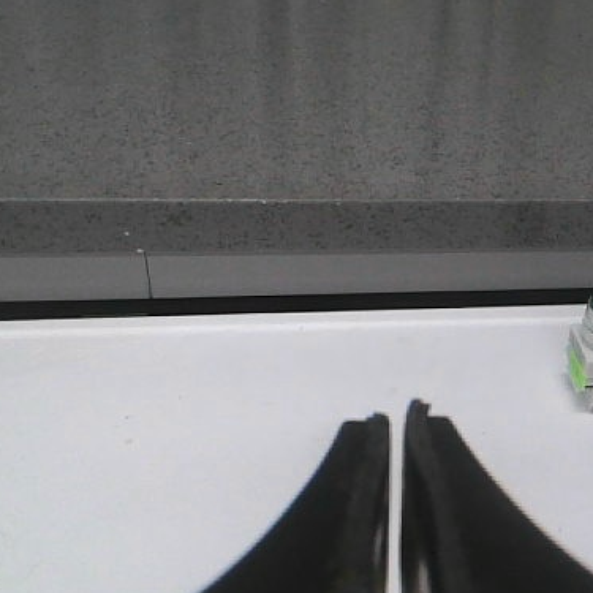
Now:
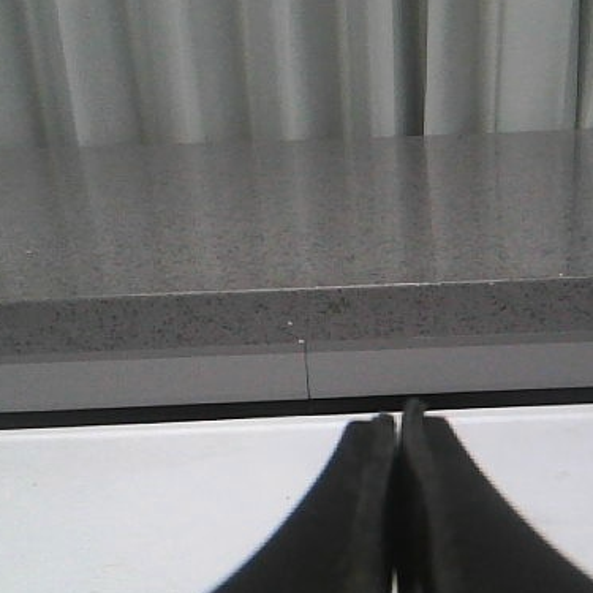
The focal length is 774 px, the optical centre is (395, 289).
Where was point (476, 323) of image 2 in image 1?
[322, 239]
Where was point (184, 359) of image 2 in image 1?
[11, 261]
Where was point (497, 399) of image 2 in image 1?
[340, 300]
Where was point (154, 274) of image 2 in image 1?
out of view
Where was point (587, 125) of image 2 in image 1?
out of view
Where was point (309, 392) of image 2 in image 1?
[150, 293]
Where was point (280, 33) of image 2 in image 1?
out of view
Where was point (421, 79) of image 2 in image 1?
out of view
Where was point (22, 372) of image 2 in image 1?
out of view
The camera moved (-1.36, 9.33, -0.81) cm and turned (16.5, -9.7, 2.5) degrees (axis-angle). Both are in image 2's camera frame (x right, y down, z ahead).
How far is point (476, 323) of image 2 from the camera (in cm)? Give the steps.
Same point in image 1: (322, 239)
Lens distortion: small
Without the rotation = (322, 239) rotated by (-16.5, 9.7, -2.5) degrees = (457, 466)
Disparity in y = 466 - 323 = 143 px
Pixels from centre = 466 - 289 = 177 px
Depth = (focal length · move down - pixels from centre · move ahead) / disparity = (774 · 9.33 - 177 · (-0.81)) / 143 = (7221.42 - (-143.37)) / 143 = 7364.79 / 143 = 51.5 cm
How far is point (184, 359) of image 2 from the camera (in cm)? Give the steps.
Same point in image 1: (11, 261)
Lens distortion: small
Without the rotation = (11, 261) rotated by (-16.5, 9.7, -2.5) degrees = (158, 497)
Disparity in y = 497 - 359 = 138 px
Pixels from centre = 497 - 289 = 208 px
Depth = (focal length · move down - pixels from centre · move ahead) / disparity = (774 · 9.33 - 208 · (-0.81)) / 138 = (7221.42 - (-168.48)) / 138 = 7389.9 / 138 = 53.5 cm
